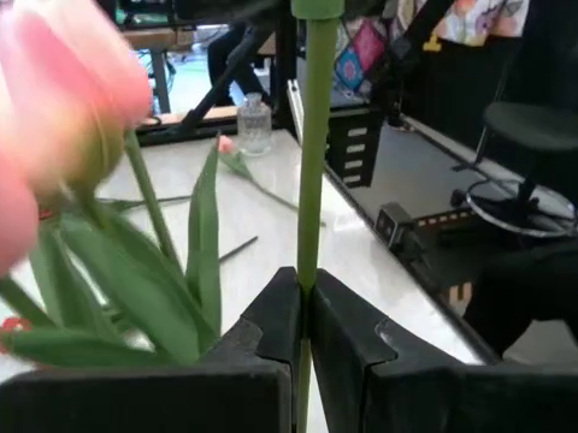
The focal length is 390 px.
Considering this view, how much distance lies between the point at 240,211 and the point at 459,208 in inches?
70.88

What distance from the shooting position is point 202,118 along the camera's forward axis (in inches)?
33.48

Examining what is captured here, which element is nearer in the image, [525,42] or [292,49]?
[292,49]

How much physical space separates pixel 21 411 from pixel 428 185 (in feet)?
8.006

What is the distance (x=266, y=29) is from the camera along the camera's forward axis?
2.410ft

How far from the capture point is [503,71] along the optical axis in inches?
88.31

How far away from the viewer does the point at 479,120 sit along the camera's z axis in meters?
2.510

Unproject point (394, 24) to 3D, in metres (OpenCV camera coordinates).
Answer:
(0.727, -1.334, 2.749)

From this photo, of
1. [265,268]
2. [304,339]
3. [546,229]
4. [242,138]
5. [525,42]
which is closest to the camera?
[304,339]

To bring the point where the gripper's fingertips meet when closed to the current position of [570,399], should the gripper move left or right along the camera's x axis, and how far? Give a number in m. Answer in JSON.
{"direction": "right", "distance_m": 0.022}

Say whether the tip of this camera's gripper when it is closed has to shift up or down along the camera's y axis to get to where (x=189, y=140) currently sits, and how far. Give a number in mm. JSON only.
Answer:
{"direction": "up", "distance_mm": 178}

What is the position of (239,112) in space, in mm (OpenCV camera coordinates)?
(-95, -195, 729)

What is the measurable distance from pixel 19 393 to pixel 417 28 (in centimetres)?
90.2

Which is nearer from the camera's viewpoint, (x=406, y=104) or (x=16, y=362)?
(x=16, y=362)

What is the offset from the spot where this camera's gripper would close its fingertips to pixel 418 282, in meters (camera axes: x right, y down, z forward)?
(0.152, 0.060, 0.370)

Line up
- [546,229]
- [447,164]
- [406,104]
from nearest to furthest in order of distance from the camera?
1. [546,229]
2. [447,164]
3. [406,104]

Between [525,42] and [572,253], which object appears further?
[525,42]

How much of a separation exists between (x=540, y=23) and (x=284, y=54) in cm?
184.1

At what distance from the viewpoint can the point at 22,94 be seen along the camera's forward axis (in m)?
0.084

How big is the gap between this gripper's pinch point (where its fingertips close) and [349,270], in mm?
394

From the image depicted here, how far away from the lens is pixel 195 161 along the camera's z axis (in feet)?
2.371

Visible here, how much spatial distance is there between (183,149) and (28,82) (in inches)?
27.75

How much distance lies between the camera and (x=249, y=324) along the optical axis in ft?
0.235

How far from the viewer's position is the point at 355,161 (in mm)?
955

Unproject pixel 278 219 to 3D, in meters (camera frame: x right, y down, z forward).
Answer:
(-0.016, 0.005, 0.580)

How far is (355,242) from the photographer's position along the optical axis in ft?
1.774

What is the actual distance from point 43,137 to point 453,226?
2.061 m
